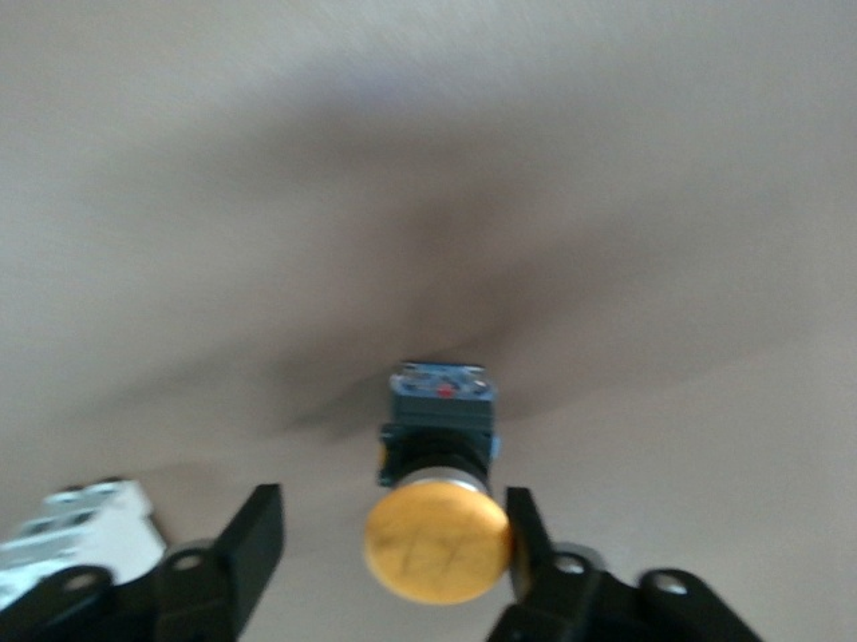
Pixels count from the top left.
fingertips to the yellow button seen at (438, 535) under 2 centimetres? no
